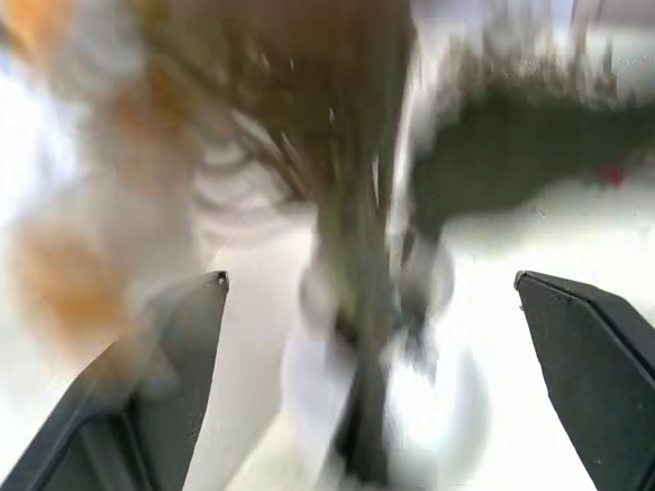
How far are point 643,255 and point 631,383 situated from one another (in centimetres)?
28.4

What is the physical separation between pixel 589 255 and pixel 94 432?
0.32 metres

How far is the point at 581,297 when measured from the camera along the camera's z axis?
7.9 centimetres

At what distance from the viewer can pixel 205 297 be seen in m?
0.09

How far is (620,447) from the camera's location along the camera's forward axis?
0.225 feet

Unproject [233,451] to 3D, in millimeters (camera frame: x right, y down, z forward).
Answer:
(-51, 110, 234)

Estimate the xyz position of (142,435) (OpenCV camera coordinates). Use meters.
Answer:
(-0.027, 0.028, 0.064)

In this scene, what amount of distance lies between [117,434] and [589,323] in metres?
0.08

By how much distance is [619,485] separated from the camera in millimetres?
69

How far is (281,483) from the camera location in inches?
8.55

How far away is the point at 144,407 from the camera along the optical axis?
65 mm

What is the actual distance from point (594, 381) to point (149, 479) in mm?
75

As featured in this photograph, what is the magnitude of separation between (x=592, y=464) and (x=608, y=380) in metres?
0.02

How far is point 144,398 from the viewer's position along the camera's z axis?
0.214 ft

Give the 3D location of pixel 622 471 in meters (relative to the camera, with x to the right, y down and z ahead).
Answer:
(0.047, 0.036, 0.068)

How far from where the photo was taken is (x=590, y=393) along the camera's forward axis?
0.08 metres

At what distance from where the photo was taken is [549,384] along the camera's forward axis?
0.299 ft
